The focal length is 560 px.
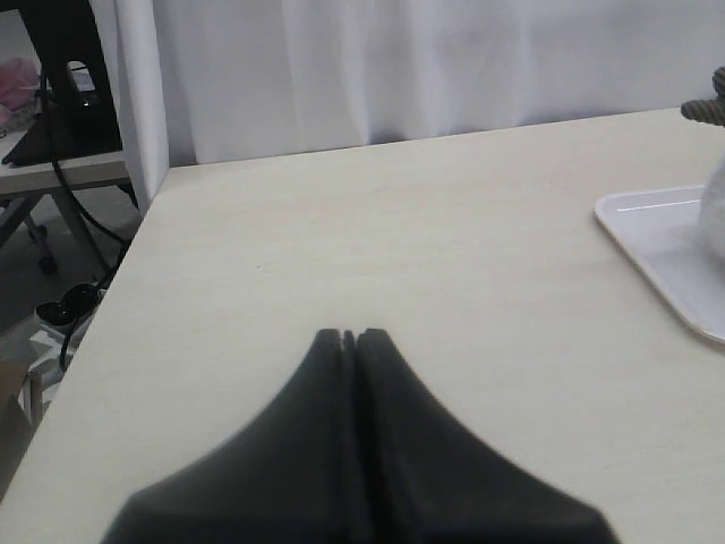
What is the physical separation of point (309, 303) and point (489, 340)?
0.469ft

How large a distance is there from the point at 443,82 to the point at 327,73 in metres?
0.13

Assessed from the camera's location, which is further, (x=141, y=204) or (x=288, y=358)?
(x=141, y=204)

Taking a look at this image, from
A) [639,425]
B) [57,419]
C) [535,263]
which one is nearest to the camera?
[639,425]

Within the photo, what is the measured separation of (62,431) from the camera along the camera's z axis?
1.199ft

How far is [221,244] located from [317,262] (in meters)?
0.11

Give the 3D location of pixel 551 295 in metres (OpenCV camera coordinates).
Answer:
(0.138, 0.035, 0.406)

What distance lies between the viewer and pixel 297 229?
0.54 meters

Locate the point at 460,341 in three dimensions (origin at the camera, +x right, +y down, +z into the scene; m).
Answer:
(0.068, 0.064, 0.378)

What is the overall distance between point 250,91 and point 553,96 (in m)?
0.35

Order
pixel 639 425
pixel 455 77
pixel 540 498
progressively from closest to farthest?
pixel 540 498 < pixel 639 425 < pixel 455 77

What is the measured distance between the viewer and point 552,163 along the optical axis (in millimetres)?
580

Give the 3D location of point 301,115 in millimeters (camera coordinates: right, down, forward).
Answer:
(-69, -156, 659)

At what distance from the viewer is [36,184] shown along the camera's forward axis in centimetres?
74.8

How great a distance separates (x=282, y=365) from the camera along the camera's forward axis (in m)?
0.38

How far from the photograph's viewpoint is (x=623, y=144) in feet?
1.96

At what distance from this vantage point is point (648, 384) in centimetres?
32.6

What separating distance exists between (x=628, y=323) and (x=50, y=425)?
1.268 ft

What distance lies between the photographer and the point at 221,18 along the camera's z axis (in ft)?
1.97

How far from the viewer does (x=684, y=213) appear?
466 millimetres

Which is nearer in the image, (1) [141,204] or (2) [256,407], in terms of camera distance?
(2) [256,407]

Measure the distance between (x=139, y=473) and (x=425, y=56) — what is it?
498mm
